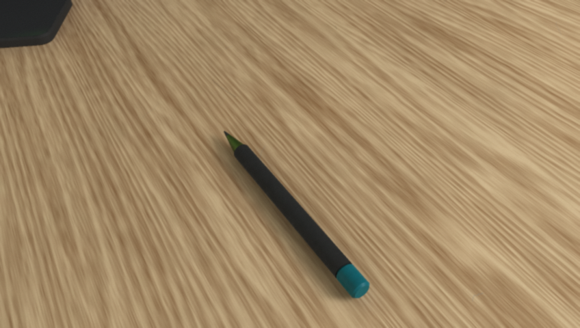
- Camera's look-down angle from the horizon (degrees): 44
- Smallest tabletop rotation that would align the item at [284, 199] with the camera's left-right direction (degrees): 58
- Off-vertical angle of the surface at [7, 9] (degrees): 90
